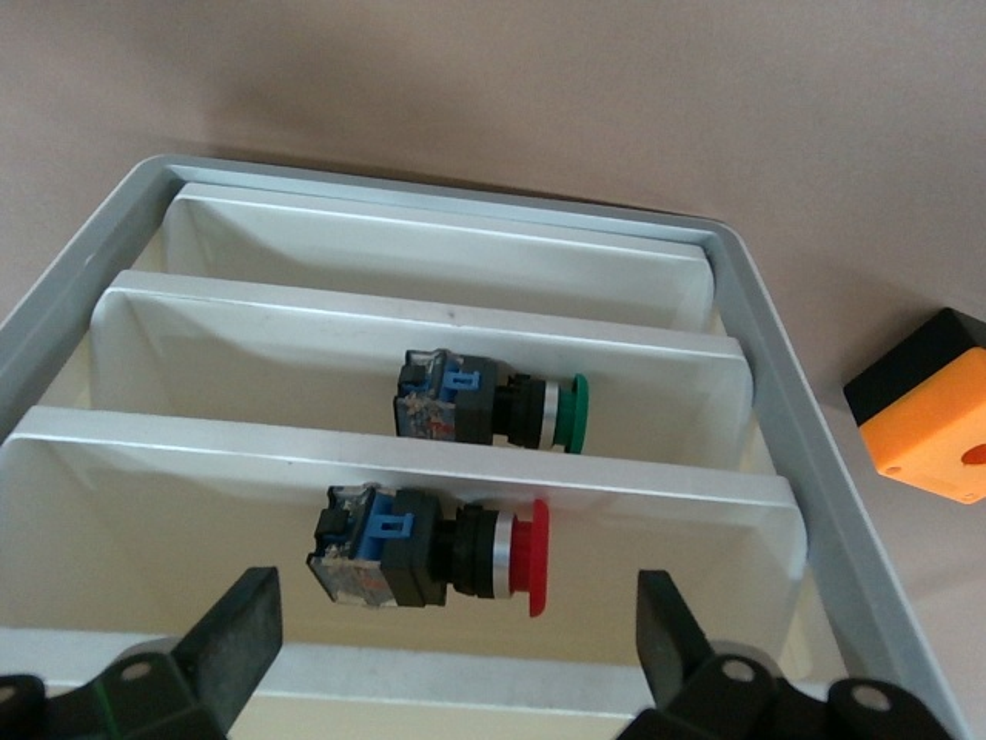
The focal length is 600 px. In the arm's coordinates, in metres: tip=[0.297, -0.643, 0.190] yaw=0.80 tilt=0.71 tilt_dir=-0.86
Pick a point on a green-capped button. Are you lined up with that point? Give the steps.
Green-capped button: pixel (493, 406)
Where the gripper would land if it went straight down: (473, 475)
Offset right in the image ≈ 0.003 m
Offset up in the image ≈ -0.018 m (measured in the arm's xy plane; from this camera angle, the point appears above the landing spot)
Image right, in the arm's axes = (cos(yaw), sin(yaw)) = (cos(0.80), sin(0.80)) = (0.697, 0.717)
Image up, in the arm's axes = (-sin(yaw), cos(yaw)) = (-0.717, 0.697)
Move = offset right · image right + offset up · image up = 0.003 · (0.697, 0.717) + (-0.018) · (-0.717, 0.697) = (0.015, -0.010) m
Goal = tip + move = (0.297, -0.643) + (0.015, -0.010) = (0.312, -0.653) m
Distance to move = √(0.015² + (-0.010)²) = 0.018 m
Lined up (within 0.02 m)? 0.018 < 0.02, so yes
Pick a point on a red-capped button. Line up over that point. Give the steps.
Red-capped button: pixel (433, 549)
Where the gripper would land if it went straight down: (473, 475)
Offset right in the image ≈ -0.013 m
Offset up in the image ≈ -0.020 m
Image right, in the arm's axes = (cos(yaw), sin(yaw)) = (cos(0.80), sin(0.80)) = (0.697, 0.717)
Image up, in the arm's axes = (-sin(yaw), cos(yaw)) = (-0.717, 0.697)
Move = offset right · image right + offset up · image up = -0.013 · (0.697, 0.717) + (-0.020) · (-0.717, 0.697) = (0.005, -0.023) m
Goal = tip + move = (0.297, -0.643) + (0.005, -0.023) = (0.302, -0.666) m
Distance to move = √(0.005² + (-0.023)²) = 0.024 m
Lined up already (within 0.02 m)? 0.024 ≥ 0.02, so no
